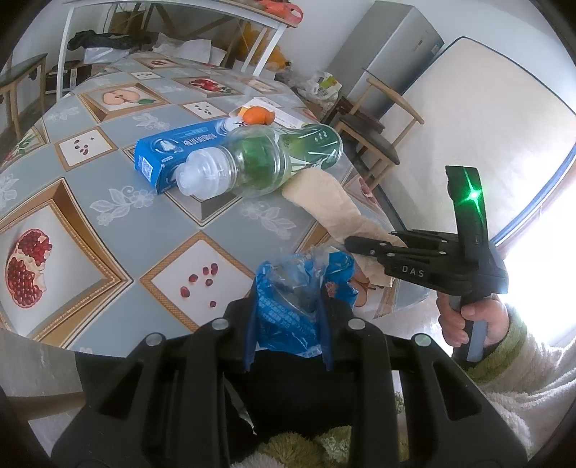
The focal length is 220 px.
deeper of the crinkly glossy blue plastic wrapper at (295,299) and the smooth blue cardboard carton at (173,151): The smooth blue cardboard carton
the surface at (228,43) camera depth: 123.1 cm
farthest of the surface at (292,333) and the surface at (457,107): The surface at (457,107)
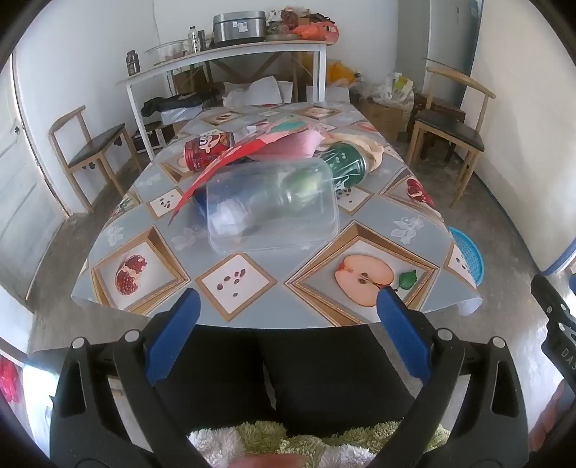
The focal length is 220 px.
deeper of the surface at (188,85) and the table at (162,305): The surface at (188,85)
the red can at (207,147) camera depth: 35.4 cm
farthest of the green can at (345,162) and the surface at (220,176): The green can at (345,162)
